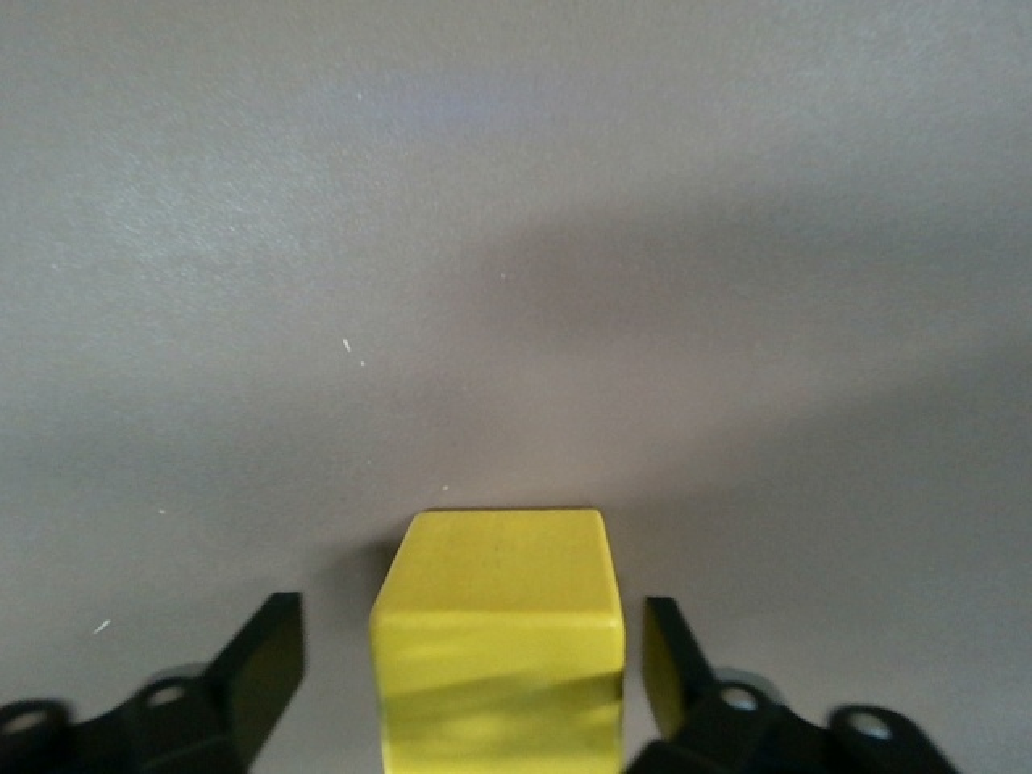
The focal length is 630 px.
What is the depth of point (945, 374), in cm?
15.6
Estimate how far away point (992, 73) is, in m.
0.139
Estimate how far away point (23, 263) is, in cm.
15.6
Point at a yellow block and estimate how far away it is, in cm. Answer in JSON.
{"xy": [495, 628], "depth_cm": 12.3}
